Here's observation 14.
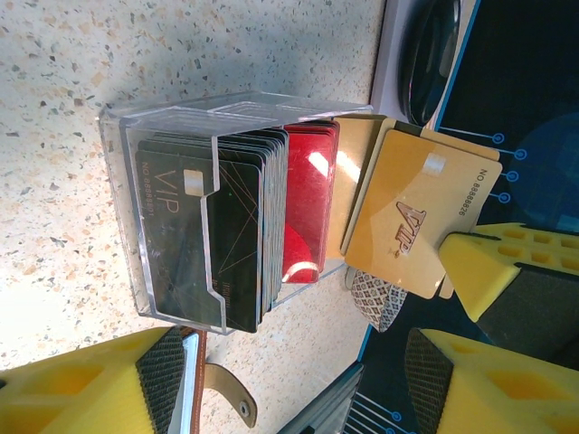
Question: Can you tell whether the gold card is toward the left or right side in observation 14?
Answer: Right.

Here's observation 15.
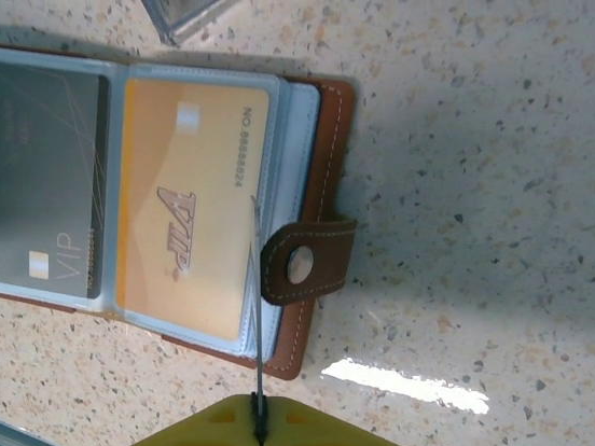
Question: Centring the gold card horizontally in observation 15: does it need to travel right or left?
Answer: Right.

